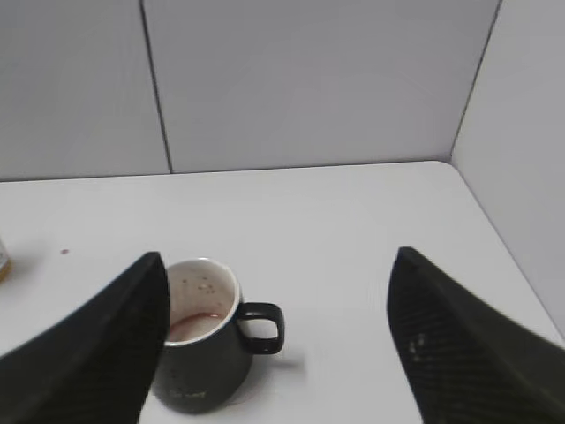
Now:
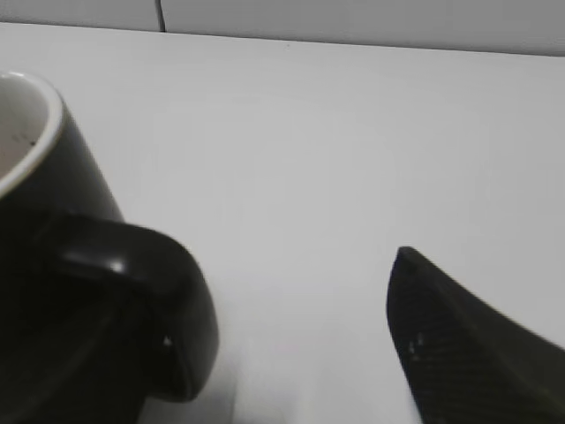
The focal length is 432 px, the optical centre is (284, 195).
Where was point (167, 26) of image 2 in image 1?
[175, 169]
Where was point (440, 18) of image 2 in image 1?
[329, 153]
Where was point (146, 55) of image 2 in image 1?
[171, 195]
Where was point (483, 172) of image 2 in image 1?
[360, 243]
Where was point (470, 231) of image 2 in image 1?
[358, 273]
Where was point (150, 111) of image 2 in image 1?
[193, 234]
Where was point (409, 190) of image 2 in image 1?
[331, 258]
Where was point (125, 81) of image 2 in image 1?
[169, 216]
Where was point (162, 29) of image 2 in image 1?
[171, 172]
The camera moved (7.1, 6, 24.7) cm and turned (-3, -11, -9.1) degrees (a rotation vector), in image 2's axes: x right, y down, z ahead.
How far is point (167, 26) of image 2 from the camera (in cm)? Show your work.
Match in image 1: (175, 169)
Lens distortion: small
Corrected for the turn = (175, 169) rotated by (3, 11, 9.1) degrees = (267, 137)
Disparity in y = 137 - 26 = 111 px
Pixels from centre = 137 - 195 = -58 px
Depth = (focal length * move down - pixels from centre * move ahead) / disparity = (432 * 6 - (-58) * 24.7) / 111 = (2592 - (-1432.6)) / 111 = 4024.6 / 111 = 36.3 cm
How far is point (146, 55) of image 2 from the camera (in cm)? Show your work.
Match in image 1: (171, 195)
Lens distortion: small
Corrected for the turn = (171, 195) rotated by (3, 11, 9.1) degrees = (259, 162)
Disparity in x = 259 - 146 = 113 px
Pixels from centre = 259 - 284 = -25 px
Depth = (focal length * move right - pixels from centre * move ahead) / disparity = (432 * 7.1 - (-25) * 24.7) / 113 = (3067.2 - (-617.5)) / 113 = 3684.7 / 113 = 32.6 cm
